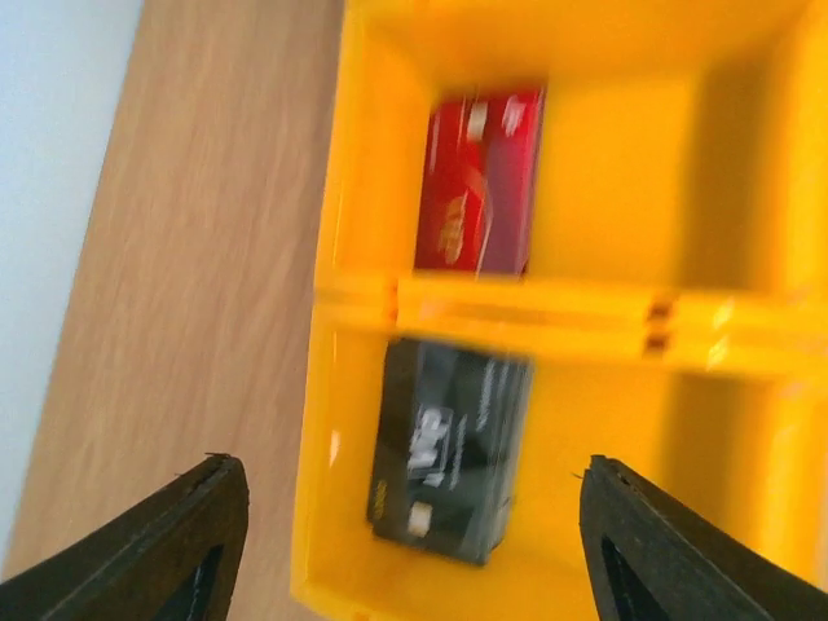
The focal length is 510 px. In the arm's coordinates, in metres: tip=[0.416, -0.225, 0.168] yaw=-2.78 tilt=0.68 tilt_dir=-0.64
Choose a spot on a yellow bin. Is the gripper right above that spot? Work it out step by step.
Yellow bin: pixel (668, 311)
Where the gripper would land: (547, 414)
Offset right in the image: about 0.047 m
Offset up in the image: about 0.038 m
Image right, in the arm's axes = (cos(yaw), sin(yaw)) = (cos(-2.78), sin(-2.78)) = (-0.935, -0.354)
Image up, in the arm's axes = (-sin(yaw), cos(yaw)) = (0.354, -0.935)
Move = offset right * image right + offset up * image up = 0.047 * (-0.935, -0.354) + 0.038 * (0.354, -0.935) = (-0.030, -0.052) m
Target = tip + move = (0.416, -0.225) + (-0.030, -0.052) = (0.386, -0.277) m
Distance to move = sqrt((-0.030)^2 + (-0.052)^2) = 0.060 m
Lined up (within 0.02 m)? 0.060 >= 0.02, so no
